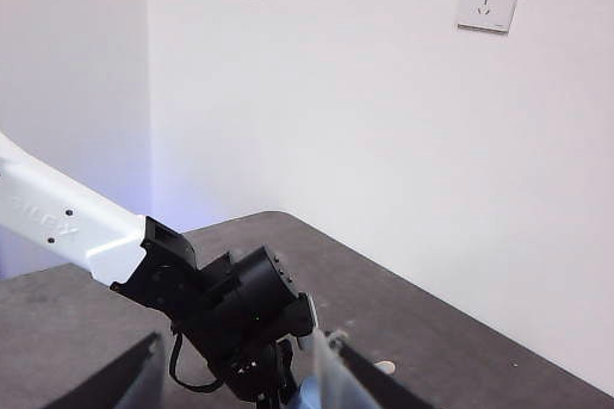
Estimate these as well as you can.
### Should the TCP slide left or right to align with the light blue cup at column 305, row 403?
right

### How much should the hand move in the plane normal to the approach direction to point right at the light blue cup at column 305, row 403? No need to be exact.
5 cm to the right, then 26 cm down

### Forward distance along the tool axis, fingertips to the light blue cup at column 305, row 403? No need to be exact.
32 cm

